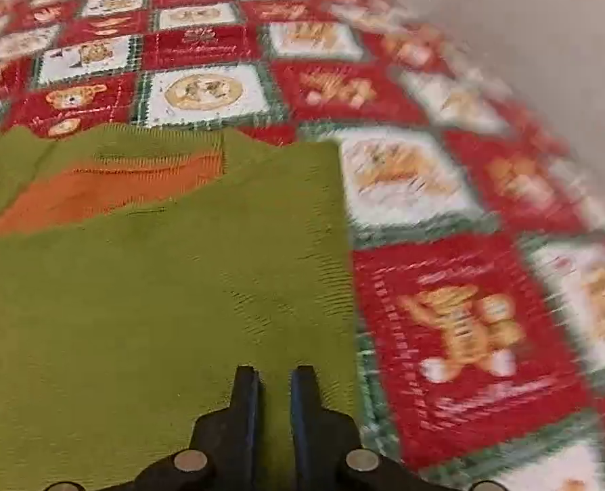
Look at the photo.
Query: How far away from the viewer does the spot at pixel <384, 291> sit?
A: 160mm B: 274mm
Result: A
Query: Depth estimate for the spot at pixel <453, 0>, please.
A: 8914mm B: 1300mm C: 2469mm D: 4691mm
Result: B
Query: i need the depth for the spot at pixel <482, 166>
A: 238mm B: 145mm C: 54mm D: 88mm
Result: A
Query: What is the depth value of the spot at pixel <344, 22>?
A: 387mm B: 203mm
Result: A
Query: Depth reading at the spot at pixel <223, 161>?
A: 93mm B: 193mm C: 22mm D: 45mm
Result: B
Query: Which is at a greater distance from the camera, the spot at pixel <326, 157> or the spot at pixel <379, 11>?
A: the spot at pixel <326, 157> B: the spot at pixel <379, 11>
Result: B
